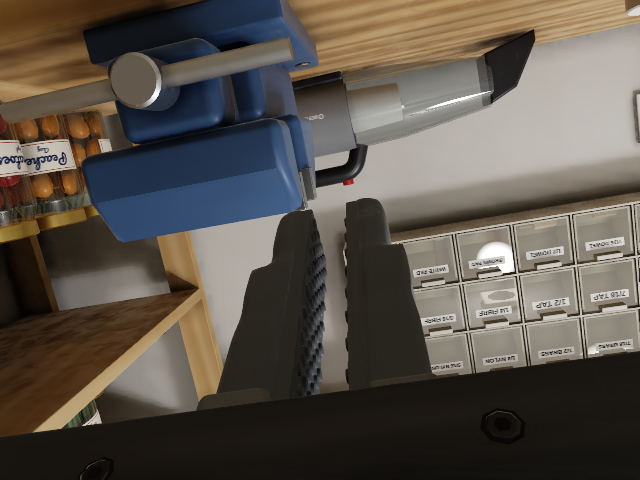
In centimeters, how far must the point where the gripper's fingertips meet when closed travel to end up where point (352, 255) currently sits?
3.3

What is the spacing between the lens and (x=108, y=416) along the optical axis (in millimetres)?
1083

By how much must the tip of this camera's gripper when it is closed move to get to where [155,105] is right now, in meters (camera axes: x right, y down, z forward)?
(-0.080, -0.060, 0.075)

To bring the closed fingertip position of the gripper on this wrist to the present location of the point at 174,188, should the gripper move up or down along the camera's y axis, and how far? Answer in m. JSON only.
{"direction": "up", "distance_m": 0.024}

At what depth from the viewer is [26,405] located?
1.742 ft

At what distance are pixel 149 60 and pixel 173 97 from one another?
2.3 centimetres

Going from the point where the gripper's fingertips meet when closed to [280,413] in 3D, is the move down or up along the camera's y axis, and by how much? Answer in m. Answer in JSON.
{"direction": "down", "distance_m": 0.025}

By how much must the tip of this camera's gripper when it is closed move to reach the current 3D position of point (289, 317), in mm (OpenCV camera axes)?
(-11, 18, -48)

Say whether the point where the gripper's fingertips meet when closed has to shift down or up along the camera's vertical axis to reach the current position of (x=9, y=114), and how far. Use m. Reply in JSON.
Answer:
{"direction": "up", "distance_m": 0.057}

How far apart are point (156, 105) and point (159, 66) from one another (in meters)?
0.017

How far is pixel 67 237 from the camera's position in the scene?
3.306 ft

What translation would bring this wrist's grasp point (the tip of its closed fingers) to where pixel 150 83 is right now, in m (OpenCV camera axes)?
(-0.079, -0.067, 0.066)

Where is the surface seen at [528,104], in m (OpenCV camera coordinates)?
(0.362, -0.235, 0.863)

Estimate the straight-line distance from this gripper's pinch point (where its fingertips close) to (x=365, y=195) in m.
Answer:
0.781

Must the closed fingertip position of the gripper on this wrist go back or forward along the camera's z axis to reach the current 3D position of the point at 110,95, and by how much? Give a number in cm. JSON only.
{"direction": "forward", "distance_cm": 7.4}

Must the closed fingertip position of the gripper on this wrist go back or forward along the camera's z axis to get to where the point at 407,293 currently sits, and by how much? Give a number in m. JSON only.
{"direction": "back", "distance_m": 0.051}

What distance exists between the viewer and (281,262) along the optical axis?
0.404 ft

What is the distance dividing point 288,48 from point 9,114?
0.136m

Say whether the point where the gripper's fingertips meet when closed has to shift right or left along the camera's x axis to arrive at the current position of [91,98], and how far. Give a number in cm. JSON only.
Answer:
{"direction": "left", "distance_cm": 10.9}

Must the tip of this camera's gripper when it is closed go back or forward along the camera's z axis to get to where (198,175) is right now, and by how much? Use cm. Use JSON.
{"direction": "forward", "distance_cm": 10.0}
